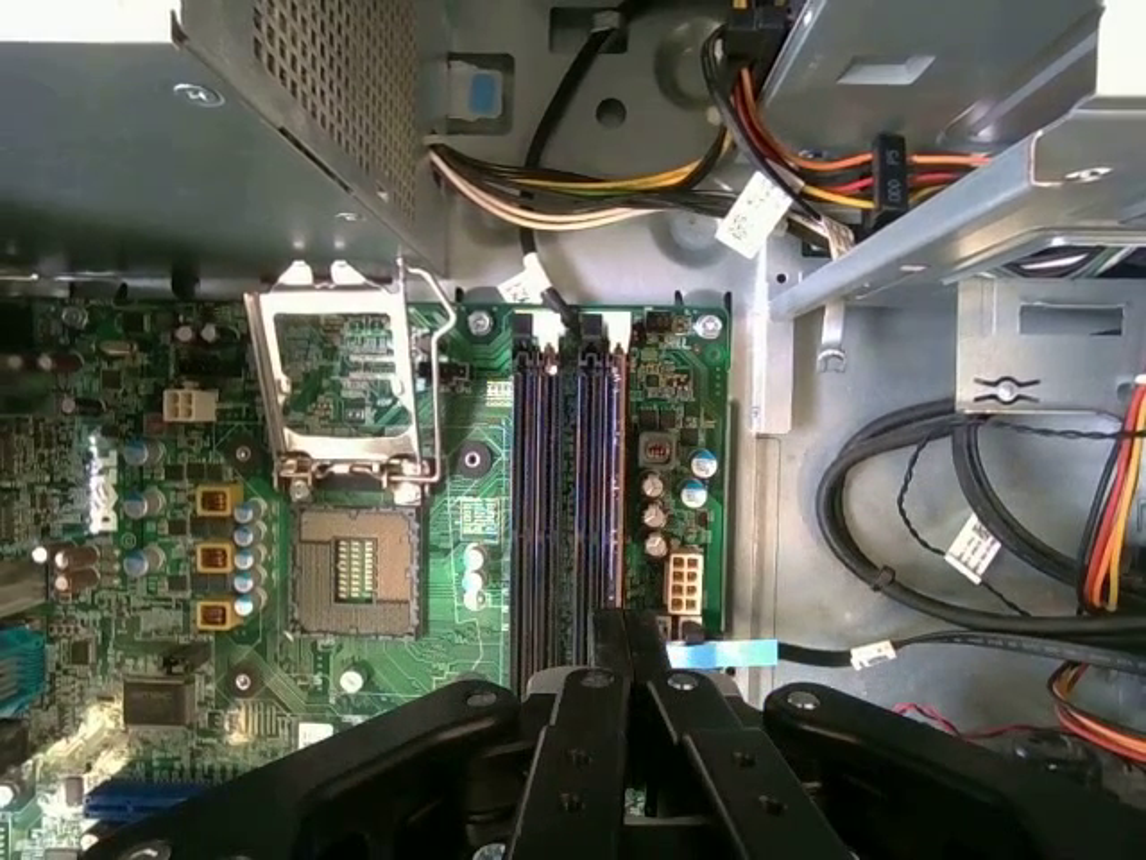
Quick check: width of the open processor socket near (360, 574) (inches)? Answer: 1.6 inches
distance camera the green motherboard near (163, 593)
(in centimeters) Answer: 23.2 centimeters
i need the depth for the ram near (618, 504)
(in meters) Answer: 0.214 meters
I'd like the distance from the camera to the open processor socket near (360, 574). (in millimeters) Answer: 229 millimeters
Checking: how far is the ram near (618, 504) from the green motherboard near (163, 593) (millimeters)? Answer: 153 millimeters
